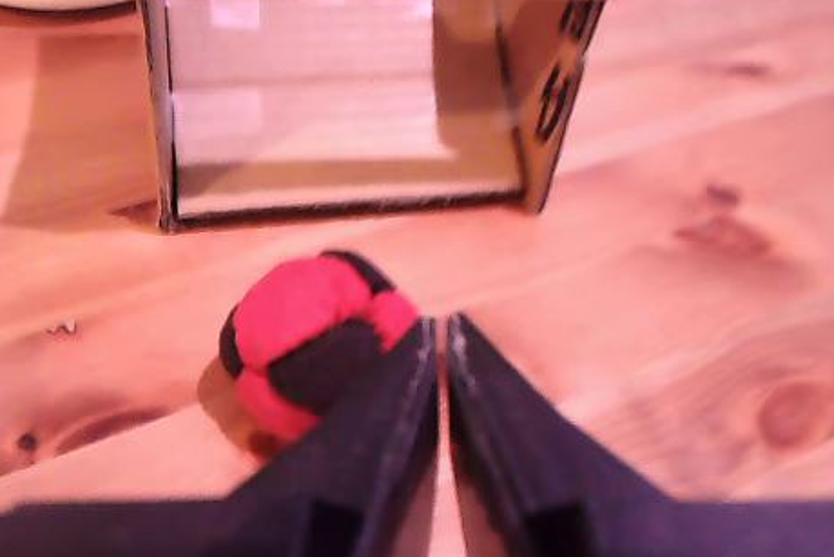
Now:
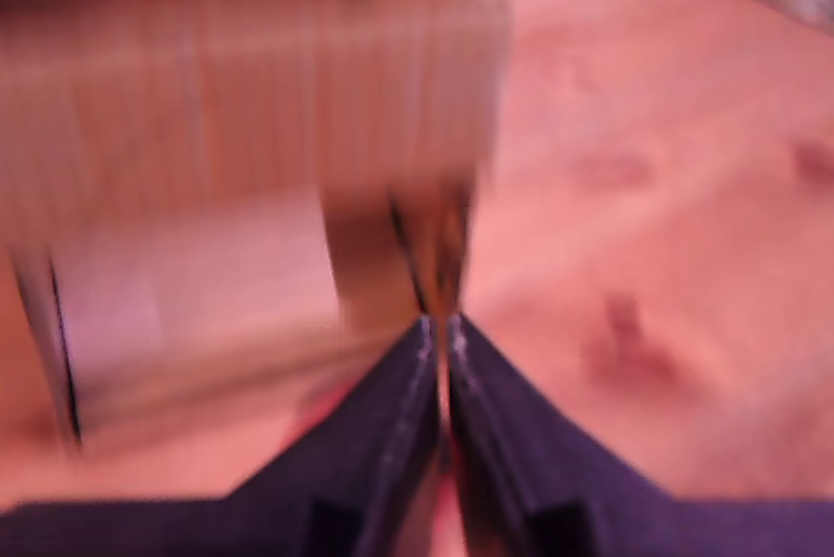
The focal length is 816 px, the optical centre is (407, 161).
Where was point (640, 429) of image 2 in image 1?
[727, 302]
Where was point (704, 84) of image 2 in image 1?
out of view
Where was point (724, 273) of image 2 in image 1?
out of view
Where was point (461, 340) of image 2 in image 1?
on the gripper
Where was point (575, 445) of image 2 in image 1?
on the gripper
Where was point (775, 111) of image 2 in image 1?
out of view
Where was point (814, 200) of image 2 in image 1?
out of view
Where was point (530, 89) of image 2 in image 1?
out of view
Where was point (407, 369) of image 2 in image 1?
on the gripper
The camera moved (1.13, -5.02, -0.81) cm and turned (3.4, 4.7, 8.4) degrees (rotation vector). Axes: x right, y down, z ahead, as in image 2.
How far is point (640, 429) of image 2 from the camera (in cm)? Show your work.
Match in image 1: (727, 302)
Lens distortion: small
Corrected for the turn = (727, 302) rotated by (-3.4, -4.7, -8.4) degrees = (675, 305)
Shift in y = 305 - 429 = -124 px
Pixels from centre = 305 - 161 = 144 px
Depth = (focal length * move down - pixels from centre * move ahead) / shift = (816 * (-5.02) - 144 * (-0.81)) / (-124) = (-4096.32 - (-116.64)) / (-124) = -3979.68 / (-124) = 32.1 cm
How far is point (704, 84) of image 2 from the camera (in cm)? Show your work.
Match in image 1: out of view, so can't triangulate
Depth ≈ 53.8 cm
